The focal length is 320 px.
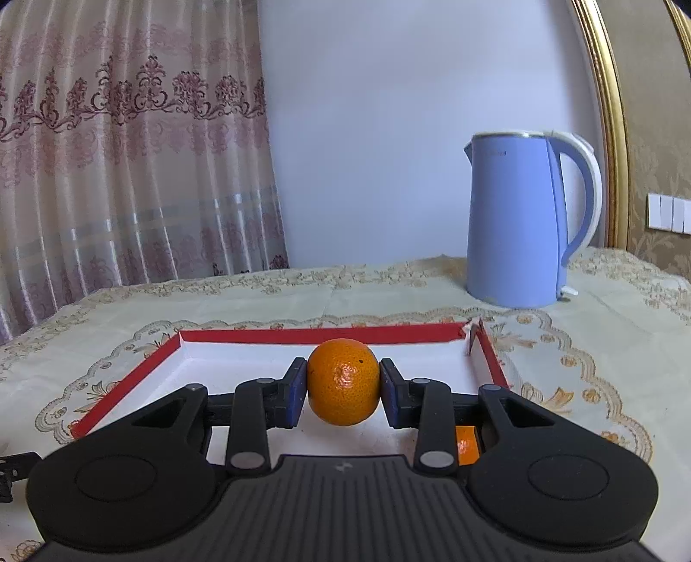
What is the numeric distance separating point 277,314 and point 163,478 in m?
0.401

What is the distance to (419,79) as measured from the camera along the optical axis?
2.831 feet

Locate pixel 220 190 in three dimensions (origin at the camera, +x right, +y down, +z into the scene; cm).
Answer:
(-47.9, -37.9, 115.5)

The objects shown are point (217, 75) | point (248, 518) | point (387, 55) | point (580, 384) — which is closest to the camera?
point (248, 518)

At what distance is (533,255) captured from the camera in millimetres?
354

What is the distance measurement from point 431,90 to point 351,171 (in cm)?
41.1

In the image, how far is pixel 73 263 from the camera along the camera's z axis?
0.733 meters

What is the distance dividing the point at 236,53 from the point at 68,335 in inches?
48.93

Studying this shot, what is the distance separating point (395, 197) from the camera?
1056mm

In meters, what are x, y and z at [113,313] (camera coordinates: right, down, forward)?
(-0.441, 0.048, 0.506)

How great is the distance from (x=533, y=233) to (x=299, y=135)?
3.464 feet

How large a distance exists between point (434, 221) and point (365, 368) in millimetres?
973

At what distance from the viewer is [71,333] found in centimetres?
42.9

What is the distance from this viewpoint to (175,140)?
2.958 feet

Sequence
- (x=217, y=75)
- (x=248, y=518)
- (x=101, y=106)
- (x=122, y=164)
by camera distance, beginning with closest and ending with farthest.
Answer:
(x=248, y=518), (x=101, y=106), (x=122, y=164), (x=217, y=75)

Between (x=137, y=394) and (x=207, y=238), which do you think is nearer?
(x=137, y=394)

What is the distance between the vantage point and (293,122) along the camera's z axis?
115.5 cm

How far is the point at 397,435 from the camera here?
209 millimetres

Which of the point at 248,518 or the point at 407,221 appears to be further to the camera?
the point at 407,221

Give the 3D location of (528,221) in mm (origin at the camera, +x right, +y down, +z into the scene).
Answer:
(227, -82, 346)

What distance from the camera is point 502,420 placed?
0.067 metres

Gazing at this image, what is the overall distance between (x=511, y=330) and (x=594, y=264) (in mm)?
353

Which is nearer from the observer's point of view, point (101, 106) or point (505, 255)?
point (505, 255)
